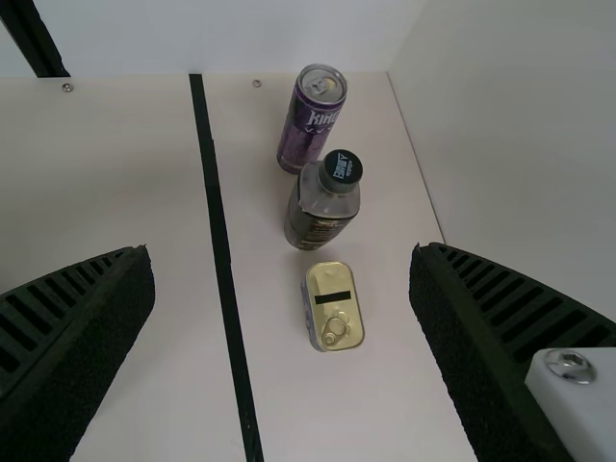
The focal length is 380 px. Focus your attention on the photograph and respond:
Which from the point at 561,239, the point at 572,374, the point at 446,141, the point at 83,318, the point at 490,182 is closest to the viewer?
the point at 572,374

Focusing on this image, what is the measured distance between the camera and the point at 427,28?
52.7 cm

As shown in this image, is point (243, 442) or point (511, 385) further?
point (243, 442)

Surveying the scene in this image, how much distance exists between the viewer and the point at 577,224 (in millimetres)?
353

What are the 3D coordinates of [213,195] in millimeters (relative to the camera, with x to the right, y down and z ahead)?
(-124, -45, 494)

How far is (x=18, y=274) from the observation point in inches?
16.20

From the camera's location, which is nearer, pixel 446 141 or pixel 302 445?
pixel 302 445

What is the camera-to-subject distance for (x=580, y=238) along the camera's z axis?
35.1cm

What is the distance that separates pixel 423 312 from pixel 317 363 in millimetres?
372

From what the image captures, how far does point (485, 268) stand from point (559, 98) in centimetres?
35.6

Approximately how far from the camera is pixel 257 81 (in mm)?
574

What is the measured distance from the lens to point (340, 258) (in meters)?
0.501

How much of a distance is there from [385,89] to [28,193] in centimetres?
53.0

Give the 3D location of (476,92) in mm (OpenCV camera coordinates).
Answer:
(204, -166, 454)

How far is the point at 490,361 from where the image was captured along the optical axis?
0.217 ft

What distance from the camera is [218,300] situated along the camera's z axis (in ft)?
1.468

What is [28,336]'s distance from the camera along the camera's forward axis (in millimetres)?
71

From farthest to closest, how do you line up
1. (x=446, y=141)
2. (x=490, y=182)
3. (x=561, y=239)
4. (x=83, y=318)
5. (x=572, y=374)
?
(x=446, y=141) → (x=490, y=182) → (x=561, y=239) → (x=83, y=318) → (x=572, y=374)

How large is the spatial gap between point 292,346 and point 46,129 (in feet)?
1.356

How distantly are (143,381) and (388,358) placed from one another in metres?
0.283

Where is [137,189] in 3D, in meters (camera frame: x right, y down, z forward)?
(-0.216, -0.052, 0.475)

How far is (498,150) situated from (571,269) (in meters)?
0.152

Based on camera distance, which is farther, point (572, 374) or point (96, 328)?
point (96, 328)
